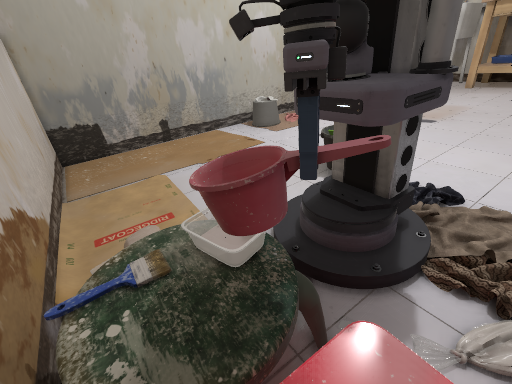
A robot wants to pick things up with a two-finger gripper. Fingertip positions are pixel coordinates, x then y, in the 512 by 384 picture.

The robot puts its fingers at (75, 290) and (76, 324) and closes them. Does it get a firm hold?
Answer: No

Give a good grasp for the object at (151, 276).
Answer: [[111, 278], [121, 294]]

